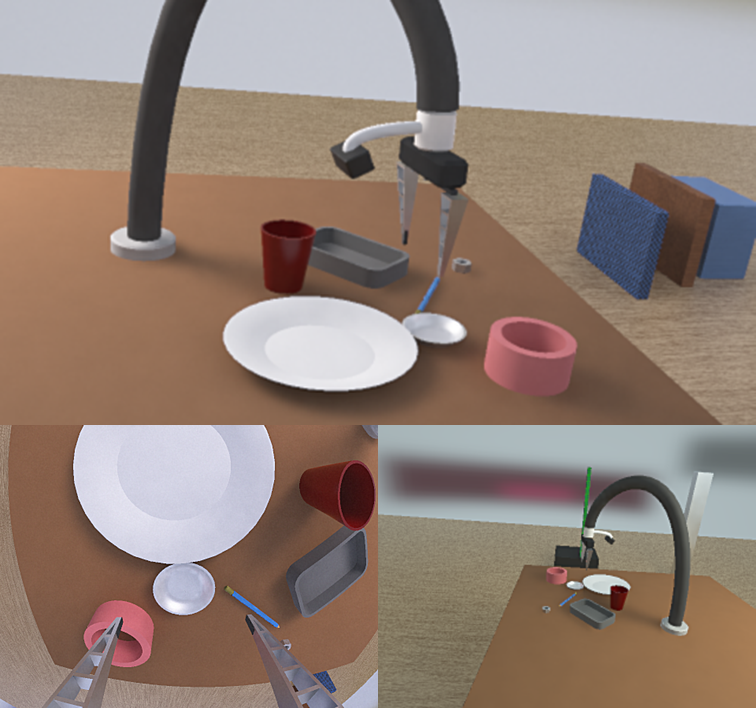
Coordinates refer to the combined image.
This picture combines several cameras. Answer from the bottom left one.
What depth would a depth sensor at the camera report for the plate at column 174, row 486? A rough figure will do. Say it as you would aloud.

twenty centimetres

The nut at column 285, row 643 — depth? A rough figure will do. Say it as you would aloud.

thirty-two centimetres

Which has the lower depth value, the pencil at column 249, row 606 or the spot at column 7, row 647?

the pencil at column 249, row 606

